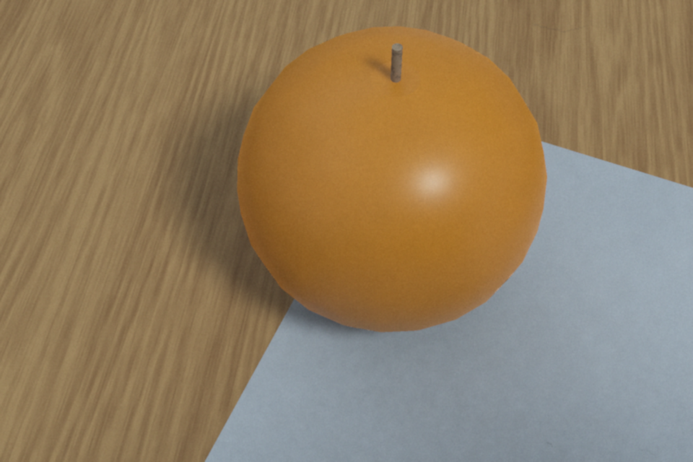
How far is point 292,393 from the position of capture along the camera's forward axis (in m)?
0.261

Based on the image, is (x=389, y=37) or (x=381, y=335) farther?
(x=381, y=335)

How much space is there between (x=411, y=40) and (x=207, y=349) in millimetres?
104

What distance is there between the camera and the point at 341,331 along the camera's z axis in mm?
273

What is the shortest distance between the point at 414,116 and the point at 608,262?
0.099 meters

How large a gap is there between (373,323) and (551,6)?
173 mm

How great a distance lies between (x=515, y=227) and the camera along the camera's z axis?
23.1 cm

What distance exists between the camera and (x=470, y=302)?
0.784 feet

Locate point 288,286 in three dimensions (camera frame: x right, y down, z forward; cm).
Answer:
(-1.5, 1.4, 24.3)

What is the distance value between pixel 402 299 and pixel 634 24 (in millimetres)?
179

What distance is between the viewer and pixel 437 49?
23.5 cm

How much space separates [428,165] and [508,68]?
132mm

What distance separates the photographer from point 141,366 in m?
0.267

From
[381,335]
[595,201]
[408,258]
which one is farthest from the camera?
[595,201]

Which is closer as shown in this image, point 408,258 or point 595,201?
point 408,258

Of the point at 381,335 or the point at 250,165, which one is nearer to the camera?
the point at 250,165

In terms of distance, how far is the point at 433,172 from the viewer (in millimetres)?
217

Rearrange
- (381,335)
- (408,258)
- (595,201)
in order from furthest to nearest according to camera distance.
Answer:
(595,201) → (381,335) → (408,258)

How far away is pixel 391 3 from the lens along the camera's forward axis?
0.357 m

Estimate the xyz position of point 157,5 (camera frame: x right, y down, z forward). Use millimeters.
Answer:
(-71, -85, 357)

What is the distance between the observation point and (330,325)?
0.899 feet

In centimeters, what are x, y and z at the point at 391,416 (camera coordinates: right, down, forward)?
(1.2, 5.1, 25.7)

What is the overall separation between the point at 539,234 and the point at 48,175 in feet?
0.523
